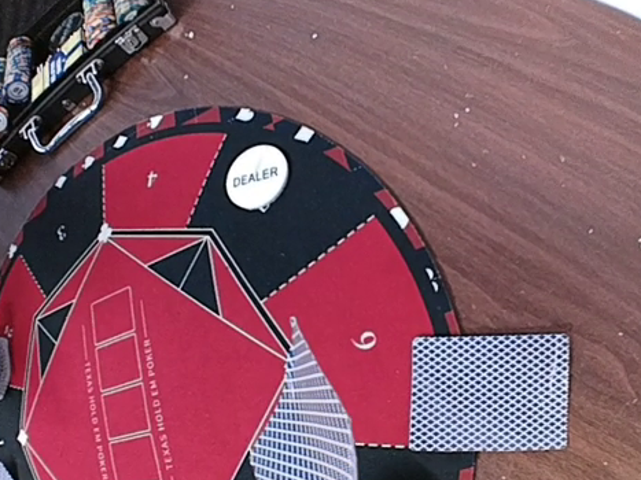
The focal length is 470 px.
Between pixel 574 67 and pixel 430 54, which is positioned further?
pixel 430 54

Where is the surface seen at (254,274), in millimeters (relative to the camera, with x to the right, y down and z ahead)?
(-42, 22, 298)

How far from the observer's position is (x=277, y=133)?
327mm

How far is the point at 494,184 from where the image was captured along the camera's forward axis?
0.860ft

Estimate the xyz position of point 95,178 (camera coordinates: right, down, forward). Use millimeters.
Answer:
(-206, -58, 392)

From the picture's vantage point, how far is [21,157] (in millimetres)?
463

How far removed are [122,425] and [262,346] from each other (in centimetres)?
13.2

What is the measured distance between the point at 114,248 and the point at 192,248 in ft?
0.27

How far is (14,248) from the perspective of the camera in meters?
0.42

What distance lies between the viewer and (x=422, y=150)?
0.938 feet

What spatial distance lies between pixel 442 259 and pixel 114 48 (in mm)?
379

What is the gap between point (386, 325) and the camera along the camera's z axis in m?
0.26

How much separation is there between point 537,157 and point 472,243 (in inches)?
2.68

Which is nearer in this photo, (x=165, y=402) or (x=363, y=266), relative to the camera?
(x=363, y=266)

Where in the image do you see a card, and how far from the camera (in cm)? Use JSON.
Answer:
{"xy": [305, 458], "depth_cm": 10.5}

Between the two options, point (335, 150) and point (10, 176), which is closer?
point (335, 150)

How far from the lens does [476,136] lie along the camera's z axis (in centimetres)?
27.6

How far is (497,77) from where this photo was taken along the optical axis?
283 millimetres
